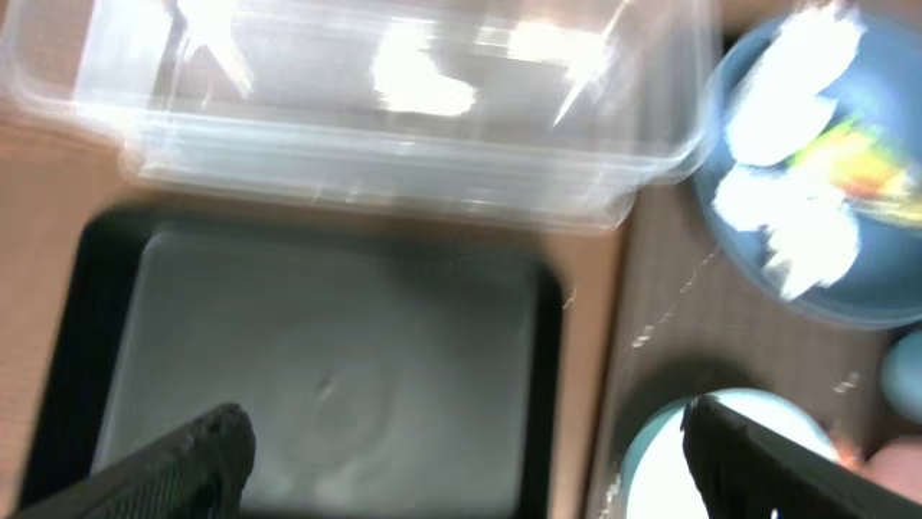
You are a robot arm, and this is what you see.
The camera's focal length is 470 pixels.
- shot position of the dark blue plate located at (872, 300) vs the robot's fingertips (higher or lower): higher
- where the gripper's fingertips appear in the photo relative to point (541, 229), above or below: below
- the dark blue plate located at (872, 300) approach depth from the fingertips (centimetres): 18.2
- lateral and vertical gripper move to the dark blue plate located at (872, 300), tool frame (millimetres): 258 right, then 79 down
